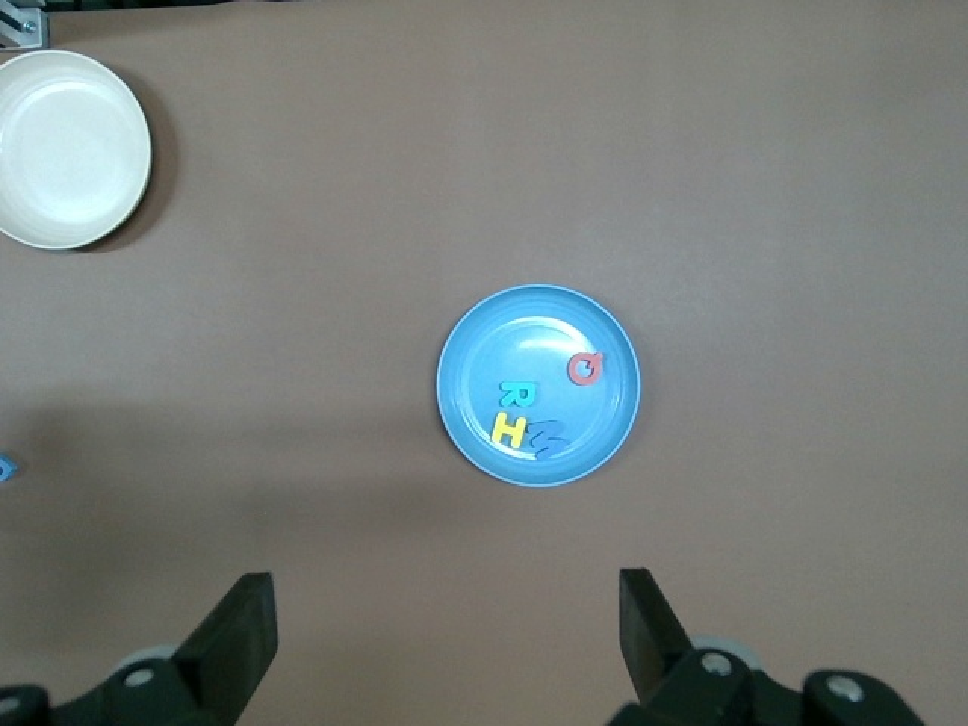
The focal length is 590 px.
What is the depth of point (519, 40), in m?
0.581
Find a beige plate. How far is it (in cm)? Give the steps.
Position in the image: (68, 148)
Endpoints: (76, 53), (76, 247)
Size in pixels = 247 - 53 = 194 px
Actual size ≈ 19.5 cm
Distance = focal length × actual size / size in pixels = 590 × 19.5 / 194 = 59.3 cm
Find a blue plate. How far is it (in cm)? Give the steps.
Position in the image: (515, 333)
Endpoints: (436, 386), (640, 386)
Size in pixels = 640 - 436 = 204 px
Actual size ≈ 19.9 cm
Distance = focal length × actual size / size in pixels = 590 × 19.9 / 204 = 57.6 cm
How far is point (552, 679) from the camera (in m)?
0.603
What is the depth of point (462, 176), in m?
0.589
